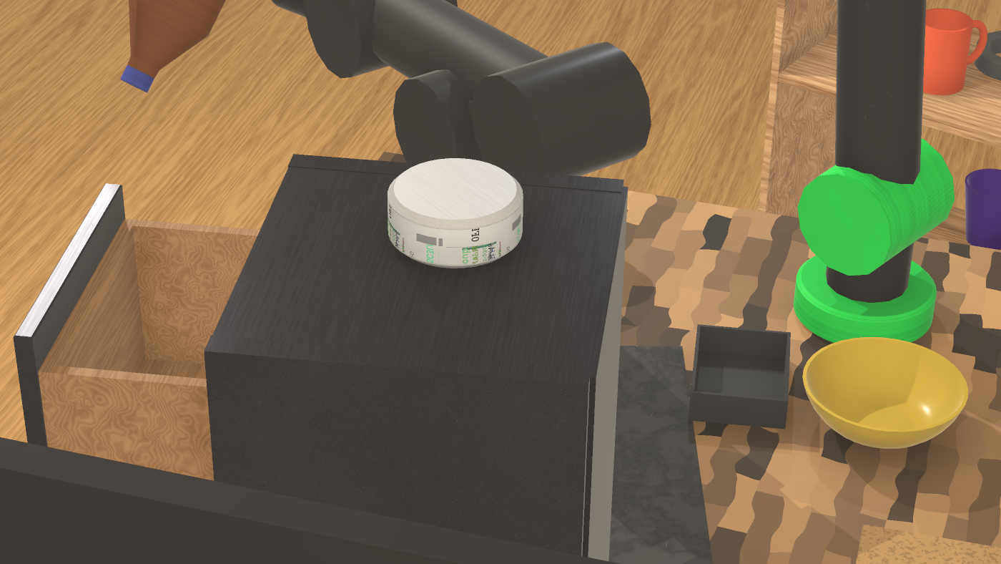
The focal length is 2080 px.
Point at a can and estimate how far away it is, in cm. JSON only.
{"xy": [455, 212], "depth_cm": 127.2}
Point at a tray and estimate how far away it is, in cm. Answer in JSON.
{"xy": [740, 376], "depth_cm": 176.3}
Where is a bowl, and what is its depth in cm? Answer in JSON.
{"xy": [884, 391], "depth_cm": 174.1}
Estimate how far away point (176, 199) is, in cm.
346.0
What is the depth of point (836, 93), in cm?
174.5
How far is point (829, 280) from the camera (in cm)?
182.6
